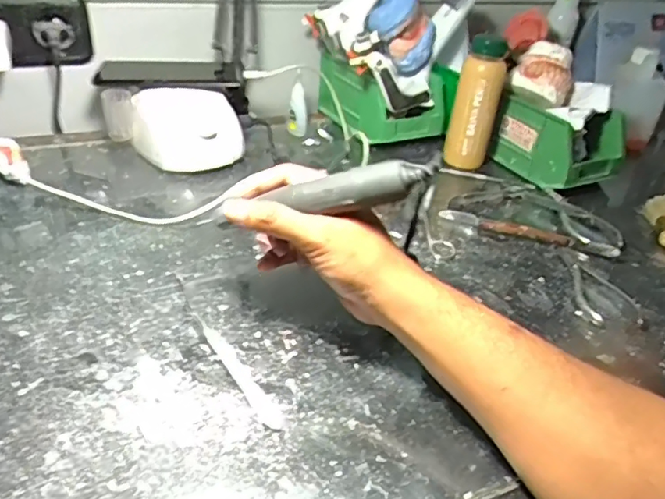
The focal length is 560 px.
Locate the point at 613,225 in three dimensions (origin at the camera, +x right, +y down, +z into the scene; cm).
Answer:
(28.9, -2.5, 58.2)

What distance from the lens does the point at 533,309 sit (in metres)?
0.466

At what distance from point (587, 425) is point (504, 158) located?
47.3 cm

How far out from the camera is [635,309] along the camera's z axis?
47.5 cm

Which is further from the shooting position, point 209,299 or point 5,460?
point 209,299

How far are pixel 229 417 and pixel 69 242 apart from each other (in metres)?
0.251

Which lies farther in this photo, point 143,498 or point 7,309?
point 7,309

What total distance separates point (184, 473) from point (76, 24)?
546 mm

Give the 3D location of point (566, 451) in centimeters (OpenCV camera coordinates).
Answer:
(12.4, 10.7, 29.9)

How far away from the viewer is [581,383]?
12.47 inches

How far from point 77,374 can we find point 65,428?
44 mm

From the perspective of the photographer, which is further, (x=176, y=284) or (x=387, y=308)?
(x=176, y=284)

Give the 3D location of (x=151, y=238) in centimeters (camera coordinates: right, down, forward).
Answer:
(-16.7, -1.0, 52.0)

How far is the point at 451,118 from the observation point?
28.12 inches

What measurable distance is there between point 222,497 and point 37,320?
0.670ft

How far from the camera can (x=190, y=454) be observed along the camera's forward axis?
33.3cm

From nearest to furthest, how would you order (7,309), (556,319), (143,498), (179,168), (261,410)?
1. (143,498)
2. (261,410)
3. (7,309)
4. (556,319)
5. (179,168)

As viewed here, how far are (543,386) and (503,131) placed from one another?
1.526 feet

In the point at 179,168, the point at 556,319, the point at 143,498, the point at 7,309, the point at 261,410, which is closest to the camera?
the point at 143,498

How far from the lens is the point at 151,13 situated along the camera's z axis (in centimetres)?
66.1

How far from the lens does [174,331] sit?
41.9 cm

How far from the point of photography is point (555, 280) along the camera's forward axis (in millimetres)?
513

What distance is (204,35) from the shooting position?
66.7cm
